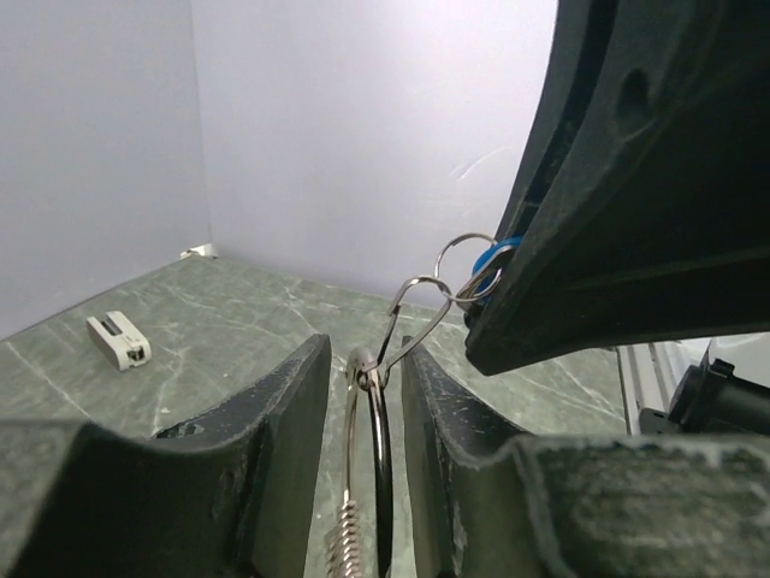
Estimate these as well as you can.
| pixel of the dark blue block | No dark blue block in this image |
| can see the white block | True |
